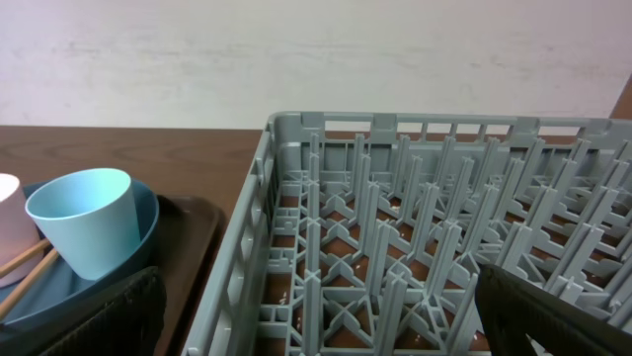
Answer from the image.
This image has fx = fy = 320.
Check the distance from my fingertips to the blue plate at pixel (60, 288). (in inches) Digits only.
12.0
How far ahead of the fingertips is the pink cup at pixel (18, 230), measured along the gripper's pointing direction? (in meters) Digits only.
0.157
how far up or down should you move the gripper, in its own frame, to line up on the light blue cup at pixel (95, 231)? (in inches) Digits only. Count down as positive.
+3.0
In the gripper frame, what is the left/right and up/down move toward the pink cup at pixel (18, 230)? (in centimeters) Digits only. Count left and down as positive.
(+25.6, +8.6)
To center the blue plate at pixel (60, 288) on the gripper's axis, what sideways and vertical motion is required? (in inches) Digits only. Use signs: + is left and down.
(+9.0, +5.5)
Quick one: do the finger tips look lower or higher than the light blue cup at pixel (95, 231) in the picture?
lower
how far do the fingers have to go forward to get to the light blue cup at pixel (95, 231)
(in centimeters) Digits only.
14.3
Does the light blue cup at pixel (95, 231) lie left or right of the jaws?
left
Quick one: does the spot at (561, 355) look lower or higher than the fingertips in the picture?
lower
